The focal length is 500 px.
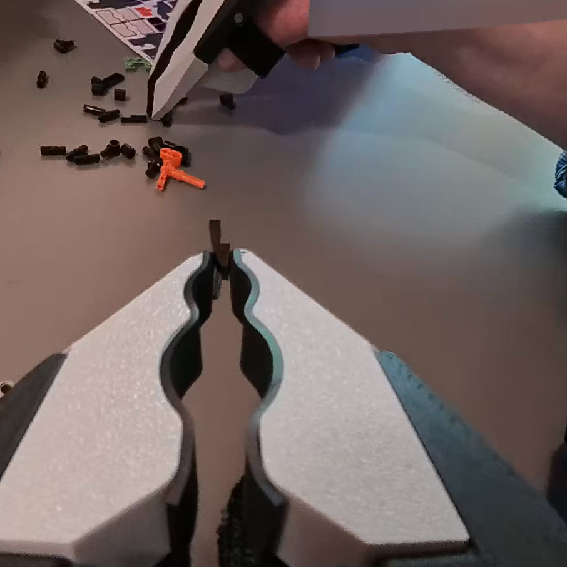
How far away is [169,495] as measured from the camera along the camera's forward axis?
6.7 cm

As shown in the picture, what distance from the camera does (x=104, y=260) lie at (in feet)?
0.905

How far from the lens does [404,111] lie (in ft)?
1.519

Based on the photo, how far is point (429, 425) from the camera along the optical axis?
0.082 m

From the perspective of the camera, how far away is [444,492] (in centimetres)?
7.1
